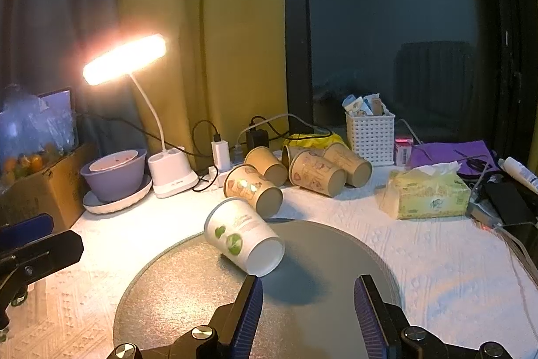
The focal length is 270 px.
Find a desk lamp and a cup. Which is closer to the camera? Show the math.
Desk lamp: at (174, 176), depth ≈ 54.1 cm
Cup: at (239, 233), depth ≈ 27.4 cm
Comparison: 27.4 < 54.1
Closer to the camera: cup
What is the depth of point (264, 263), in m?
0.29
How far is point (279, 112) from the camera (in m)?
0.59
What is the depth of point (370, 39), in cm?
63.0
